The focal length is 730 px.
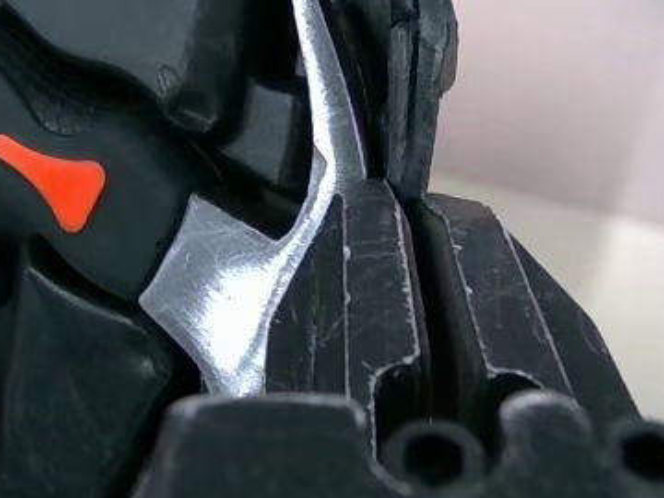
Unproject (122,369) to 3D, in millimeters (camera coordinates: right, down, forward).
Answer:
(-38, 22, 138)

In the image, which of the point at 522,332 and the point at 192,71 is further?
the point at 192,71

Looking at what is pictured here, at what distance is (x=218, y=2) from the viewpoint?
121 mm

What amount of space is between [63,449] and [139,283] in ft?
0.142

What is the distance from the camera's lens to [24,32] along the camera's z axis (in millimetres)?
128

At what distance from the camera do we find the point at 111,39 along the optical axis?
0.402ft

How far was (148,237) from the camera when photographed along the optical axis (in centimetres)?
12.6

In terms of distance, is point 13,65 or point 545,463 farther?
point 13,65

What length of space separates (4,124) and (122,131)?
21mm

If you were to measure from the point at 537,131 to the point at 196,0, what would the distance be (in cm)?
11.3

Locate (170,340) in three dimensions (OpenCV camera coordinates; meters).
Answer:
(-0.029, 0.016, 0.133)

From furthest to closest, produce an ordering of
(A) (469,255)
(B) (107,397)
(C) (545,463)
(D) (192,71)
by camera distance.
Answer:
(B) (107,397)
(D) (192,71)
(A) (469,255)
(C) (545,463)

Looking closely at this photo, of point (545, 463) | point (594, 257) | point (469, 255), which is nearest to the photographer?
point (545, 463)

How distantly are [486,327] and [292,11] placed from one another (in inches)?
3.17

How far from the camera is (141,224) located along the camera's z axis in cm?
12.6

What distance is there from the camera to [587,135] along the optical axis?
0.197 m

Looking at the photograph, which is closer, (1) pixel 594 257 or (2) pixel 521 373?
(2) pixel 521 373

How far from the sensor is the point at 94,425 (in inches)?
5.70

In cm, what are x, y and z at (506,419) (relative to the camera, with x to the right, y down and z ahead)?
(1.5, 1.4, 6.3)

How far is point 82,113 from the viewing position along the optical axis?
0.125 m

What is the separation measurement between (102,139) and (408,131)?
5.2 centimetres

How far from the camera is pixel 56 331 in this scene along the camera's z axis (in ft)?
0.462

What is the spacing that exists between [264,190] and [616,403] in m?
0.074
